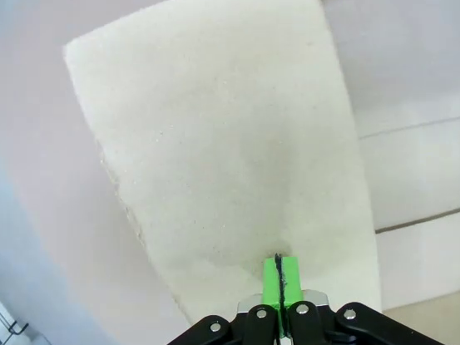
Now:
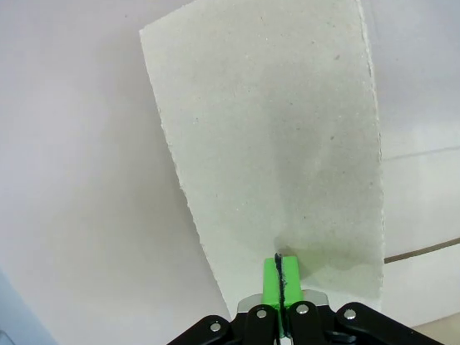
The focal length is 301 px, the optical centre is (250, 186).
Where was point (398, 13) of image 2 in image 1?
[381, 6]
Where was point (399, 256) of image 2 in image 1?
[404, 224]
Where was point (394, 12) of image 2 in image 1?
[378, 4]
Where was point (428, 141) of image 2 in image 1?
[421, 115]
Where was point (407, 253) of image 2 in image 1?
[412, 221]
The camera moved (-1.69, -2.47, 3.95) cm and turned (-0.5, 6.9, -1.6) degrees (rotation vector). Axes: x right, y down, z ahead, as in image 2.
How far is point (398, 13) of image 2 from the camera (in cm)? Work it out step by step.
Same point in image 1: (381, 6)
Lens distortion: too large to triangulate
Estimated depth ≈ 16.6 cm
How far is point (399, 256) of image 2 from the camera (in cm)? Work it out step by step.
Same point in image 1: (404, 224)
Lens distortion: too large to triangulate
Estimated depth ≈ 24.6 cm
